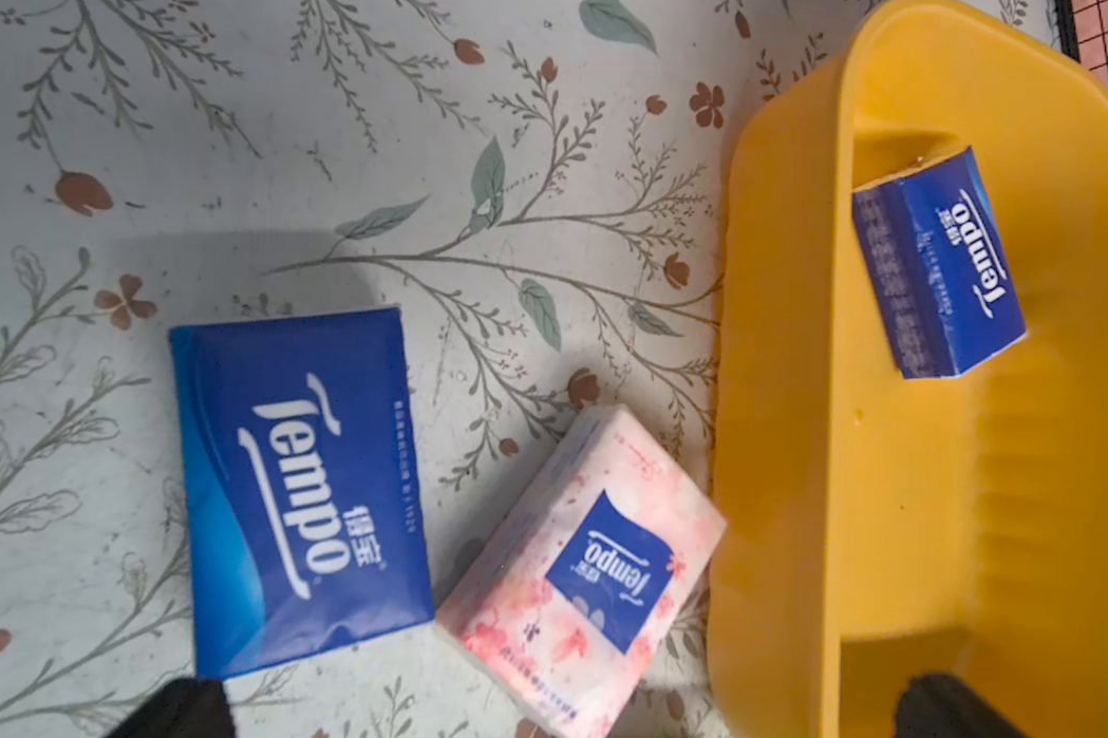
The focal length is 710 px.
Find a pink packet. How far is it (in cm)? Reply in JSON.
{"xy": [563, 607], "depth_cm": 18.7}
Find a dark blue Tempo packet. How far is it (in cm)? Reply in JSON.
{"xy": [295, 400], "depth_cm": 16.3}
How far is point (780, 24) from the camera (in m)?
0.279
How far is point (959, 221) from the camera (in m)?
0.268
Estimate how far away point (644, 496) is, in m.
0.200
